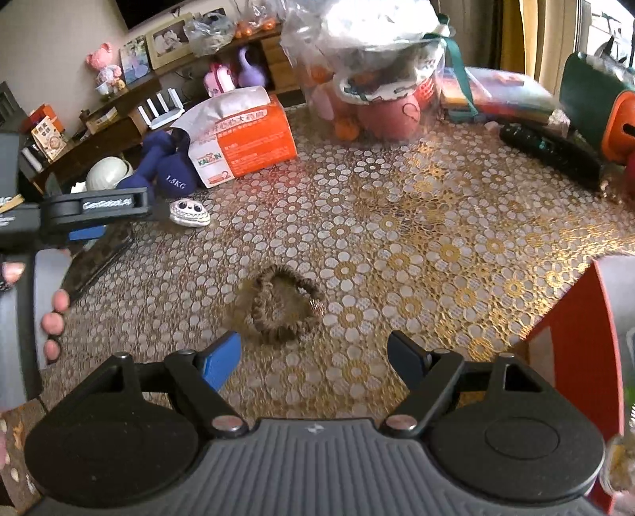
Which is closer to where the photo was taken from, point x=264, y=83 or point x=73, y=258? -> point x=73, y=258
How do point x=447, y=126 and point x=510, y=45 compare, which is closer to the camera? -> point x=447, y=126
Say the depth of point x=219, y=22. I need it in cm. -> 100.4 centimeters
